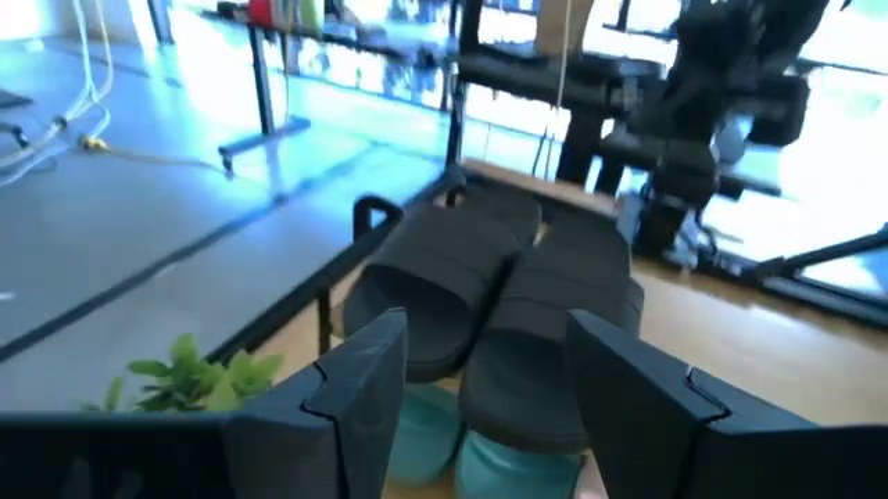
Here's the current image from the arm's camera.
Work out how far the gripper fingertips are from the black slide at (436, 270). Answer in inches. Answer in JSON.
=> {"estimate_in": 7.1}
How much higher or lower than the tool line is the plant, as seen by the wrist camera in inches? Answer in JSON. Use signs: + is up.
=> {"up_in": -5.1}
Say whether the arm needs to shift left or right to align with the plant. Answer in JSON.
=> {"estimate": "left"}
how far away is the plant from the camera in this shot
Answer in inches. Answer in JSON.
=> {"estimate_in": 11.7}
